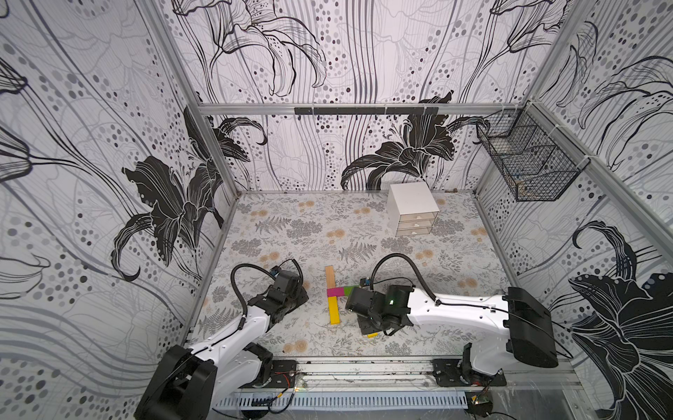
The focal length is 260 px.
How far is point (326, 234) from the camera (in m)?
1.08
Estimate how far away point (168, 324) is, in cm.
82.7
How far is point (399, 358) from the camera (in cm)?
77.8
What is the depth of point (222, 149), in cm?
108.2
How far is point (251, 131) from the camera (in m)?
1.03
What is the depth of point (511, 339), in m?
0.42
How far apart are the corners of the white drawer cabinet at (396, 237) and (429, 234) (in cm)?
14.9
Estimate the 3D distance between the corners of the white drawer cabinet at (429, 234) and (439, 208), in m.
0.14
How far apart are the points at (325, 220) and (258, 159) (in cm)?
40.2
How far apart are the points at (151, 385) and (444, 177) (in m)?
1.22
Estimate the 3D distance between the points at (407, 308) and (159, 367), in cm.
45.1
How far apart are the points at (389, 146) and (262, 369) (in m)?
0.91
